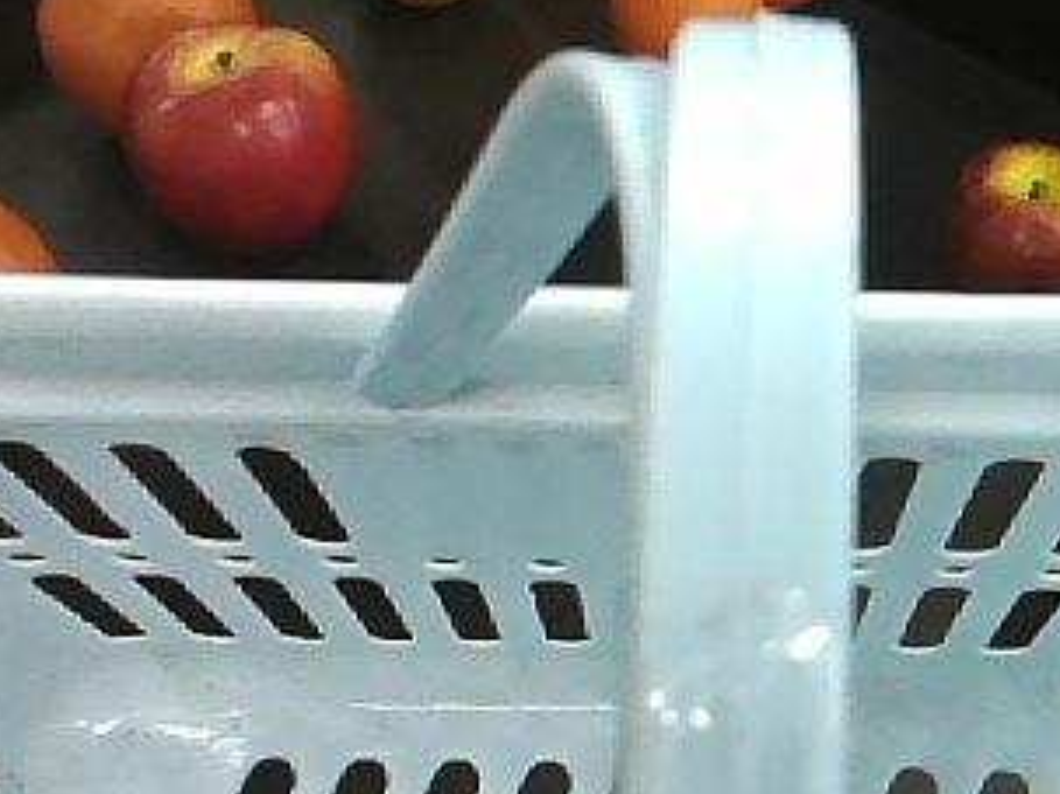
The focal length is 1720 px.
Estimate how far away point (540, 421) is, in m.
0.223
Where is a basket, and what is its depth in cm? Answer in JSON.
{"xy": [138, 683], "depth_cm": 33.2}
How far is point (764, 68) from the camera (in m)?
0.108
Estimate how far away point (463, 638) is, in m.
0.315
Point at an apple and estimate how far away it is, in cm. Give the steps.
Location: (239, 106)
Opposite edges: (127, 139), (355, 139)
Size in the image = 355 - 127 = 228 px
Physical size ≈ 8.9 cm
Depth = focal length * physical size / size in the image = 1720 * 8.9 / 228 = 67.1 cm
